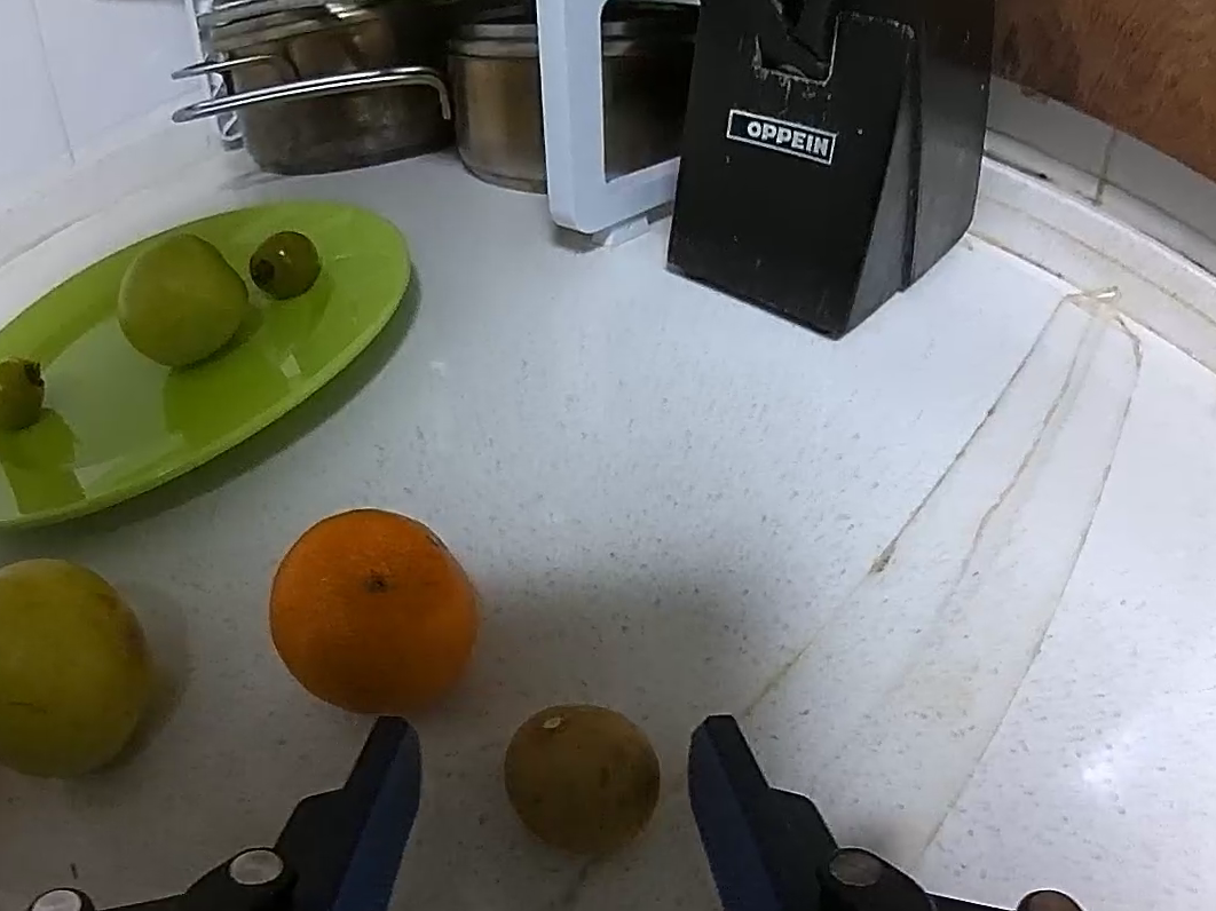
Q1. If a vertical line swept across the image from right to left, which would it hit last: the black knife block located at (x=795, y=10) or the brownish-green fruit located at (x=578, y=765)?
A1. the brownish-green fruit

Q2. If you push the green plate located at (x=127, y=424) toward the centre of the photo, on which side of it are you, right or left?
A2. left

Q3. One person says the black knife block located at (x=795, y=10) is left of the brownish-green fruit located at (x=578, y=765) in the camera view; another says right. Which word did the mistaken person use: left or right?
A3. left

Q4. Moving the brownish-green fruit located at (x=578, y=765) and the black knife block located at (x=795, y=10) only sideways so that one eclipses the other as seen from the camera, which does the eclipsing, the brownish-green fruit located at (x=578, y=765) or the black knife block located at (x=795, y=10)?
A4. the brownish-green fruit

